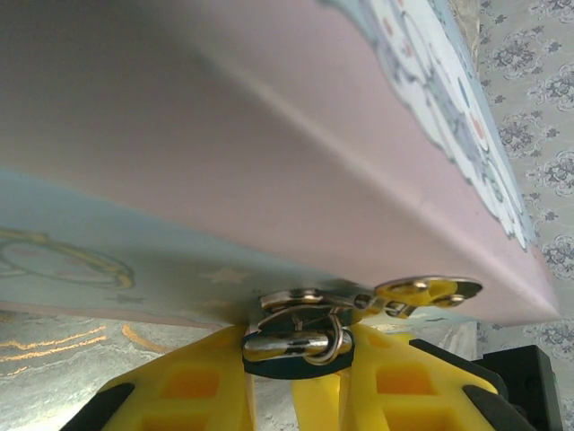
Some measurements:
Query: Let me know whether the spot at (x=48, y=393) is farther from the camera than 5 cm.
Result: yep
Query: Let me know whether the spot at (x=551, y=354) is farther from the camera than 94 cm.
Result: nope
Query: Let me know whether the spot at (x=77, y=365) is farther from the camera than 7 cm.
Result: yep
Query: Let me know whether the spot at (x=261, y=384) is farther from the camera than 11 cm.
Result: yep
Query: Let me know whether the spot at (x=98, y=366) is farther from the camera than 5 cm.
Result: yep
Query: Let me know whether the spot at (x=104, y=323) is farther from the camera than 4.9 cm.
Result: yep
